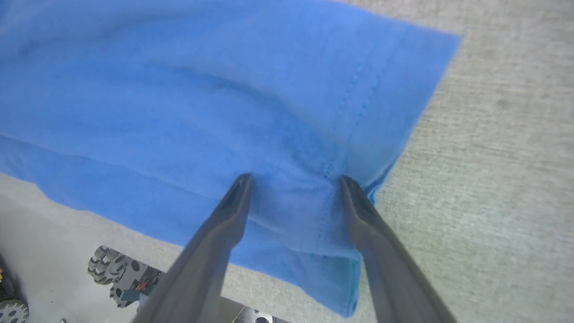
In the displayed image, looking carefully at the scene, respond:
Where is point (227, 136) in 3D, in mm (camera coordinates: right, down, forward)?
(-29, -12, 108)

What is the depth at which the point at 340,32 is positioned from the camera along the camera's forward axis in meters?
0.082

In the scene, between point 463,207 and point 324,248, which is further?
point 324,248

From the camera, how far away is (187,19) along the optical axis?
3.85 inches

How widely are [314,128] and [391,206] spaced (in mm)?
46

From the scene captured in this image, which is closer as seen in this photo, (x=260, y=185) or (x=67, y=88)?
(x=260, y=185)

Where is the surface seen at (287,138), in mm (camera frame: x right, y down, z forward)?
(0, -10, 100)

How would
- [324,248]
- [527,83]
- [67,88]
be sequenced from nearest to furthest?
[527,83] → [324,248] → [67,88]

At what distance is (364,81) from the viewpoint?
0.273 ft

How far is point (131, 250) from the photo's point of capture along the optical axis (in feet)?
0.591

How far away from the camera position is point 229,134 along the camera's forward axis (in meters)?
0.107

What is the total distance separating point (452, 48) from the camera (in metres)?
0.073

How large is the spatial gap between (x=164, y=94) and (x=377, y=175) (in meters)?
0.111

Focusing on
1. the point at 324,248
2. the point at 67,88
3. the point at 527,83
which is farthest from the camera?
the point at 67,88

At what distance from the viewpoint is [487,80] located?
0.071 m

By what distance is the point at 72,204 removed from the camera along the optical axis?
0.599 feet

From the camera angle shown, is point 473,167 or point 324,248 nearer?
point 473,167

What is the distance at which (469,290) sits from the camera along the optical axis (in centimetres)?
8.9

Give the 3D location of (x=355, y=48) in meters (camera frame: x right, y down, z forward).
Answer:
(0.026, -0.042, 0.082)

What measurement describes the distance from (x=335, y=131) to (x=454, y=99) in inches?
1.66

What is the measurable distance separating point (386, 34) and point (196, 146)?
10.0 centimetres

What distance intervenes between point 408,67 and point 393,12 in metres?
0.020

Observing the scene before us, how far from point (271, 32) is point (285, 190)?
0.225ft
